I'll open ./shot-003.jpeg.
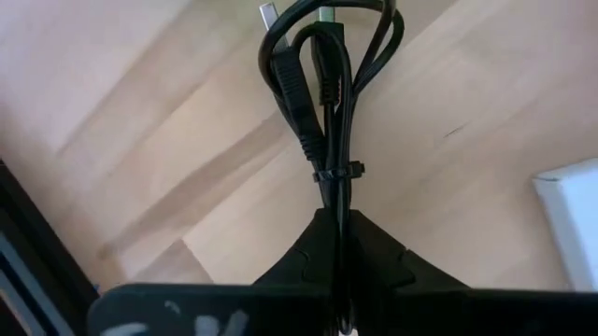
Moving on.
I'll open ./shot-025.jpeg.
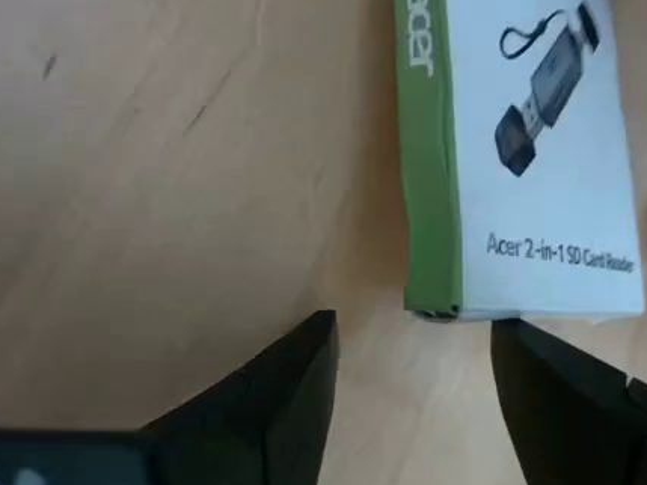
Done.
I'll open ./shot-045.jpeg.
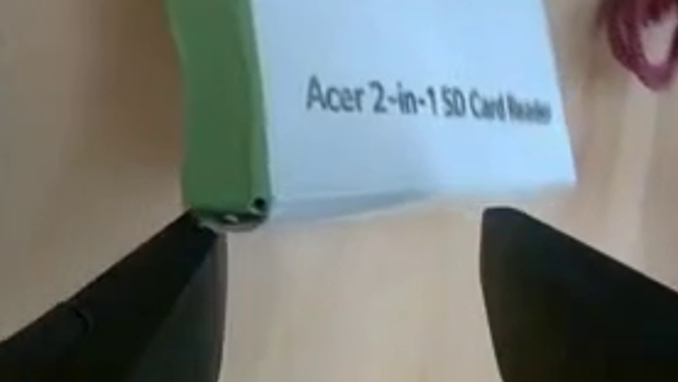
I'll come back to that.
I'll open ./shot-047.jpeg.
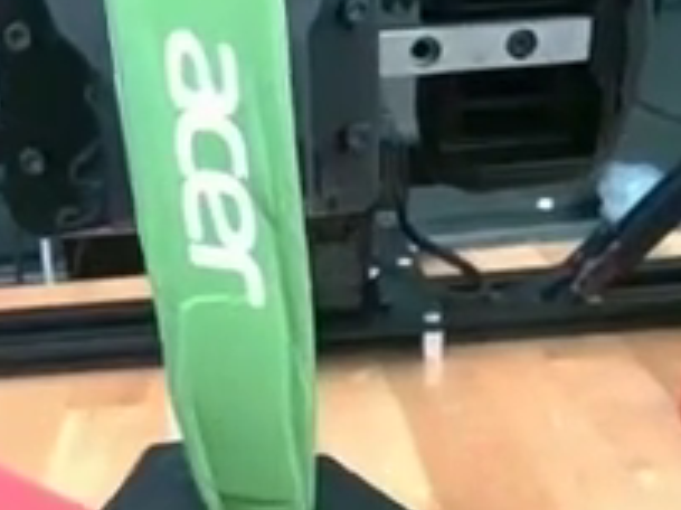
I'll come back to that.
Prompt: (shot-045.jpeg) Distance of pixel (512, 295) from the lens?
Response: 9.6 cm, roughly.

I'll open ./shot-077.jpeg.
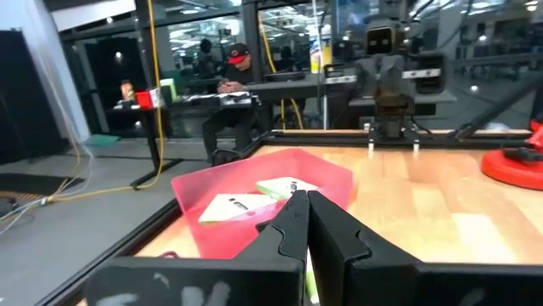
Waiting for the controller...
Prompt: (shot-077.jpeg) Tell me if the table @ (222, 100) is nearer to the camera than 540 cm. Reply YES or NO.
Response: YES

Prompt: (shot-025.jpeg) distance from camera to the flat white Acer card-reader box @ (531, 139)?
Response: 11.8 cm or so.

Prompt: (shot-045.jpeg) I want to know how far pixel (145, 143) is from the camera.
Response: 12.0 cm or so.

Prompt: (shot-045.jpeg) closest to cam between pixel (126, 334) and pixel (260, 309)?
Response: Pixel (126, 334), it seems.

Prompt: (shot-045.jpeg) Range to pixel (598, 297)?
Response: 8.0 cm from the camera.

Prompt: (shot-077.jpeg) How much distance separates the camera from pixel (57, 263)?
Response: Approximately 176.2 cm.

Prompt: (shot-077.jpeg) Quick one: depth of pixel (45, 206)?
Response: The camera is 256.2 cm from pixel (45, 206).

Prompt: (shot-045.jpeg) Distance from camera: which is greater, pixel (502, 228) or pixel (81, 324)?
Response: My answer is pixel (502, 228).

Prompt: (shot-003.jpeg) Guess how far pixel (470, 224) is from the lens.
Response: That's 12.0 cm.

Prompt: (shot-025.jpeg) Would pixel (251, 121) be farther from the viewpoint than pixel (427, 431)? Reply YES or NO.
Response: NO

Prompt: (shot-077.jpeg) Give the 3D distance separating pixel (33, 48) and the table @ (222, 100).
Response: About 332.7 cm, straight-line.

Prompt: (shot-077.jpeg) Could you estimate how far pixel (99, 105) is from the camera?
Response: Maybe 418.8 cm.

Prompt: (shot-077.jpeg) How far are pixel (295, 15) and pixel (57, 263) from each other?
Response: It comes to 326.8 cm.

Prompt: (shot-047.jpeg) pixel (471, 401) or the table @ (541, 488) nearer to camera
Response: The table @ (541, 488) is nearer the lens.

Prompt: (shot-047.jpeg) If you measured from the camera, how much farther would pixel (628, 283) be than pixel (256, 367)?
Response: Around 65.0 cm deeper.

